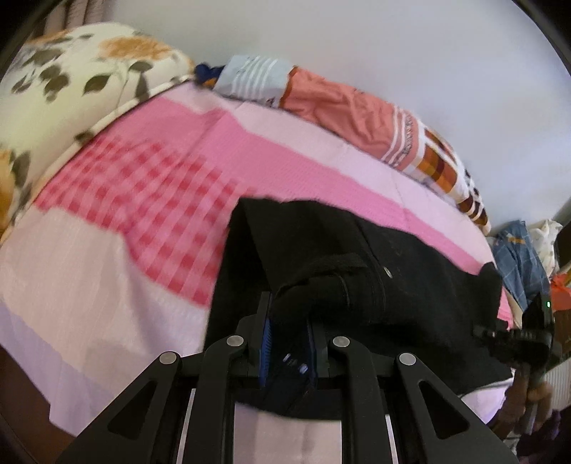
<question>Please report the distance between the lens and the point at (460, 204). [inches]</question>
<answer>21.8</answer>
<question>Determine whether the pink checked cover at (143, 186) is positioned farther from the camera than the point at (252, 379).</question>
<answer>Yes.</answer>
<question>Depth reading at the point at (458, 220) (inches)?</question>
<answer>20.6</answer>
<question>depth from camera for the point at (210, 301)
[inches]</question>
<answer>7.0</answer>
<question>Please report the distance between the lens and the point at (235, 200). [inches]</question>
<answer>9.7</answer>
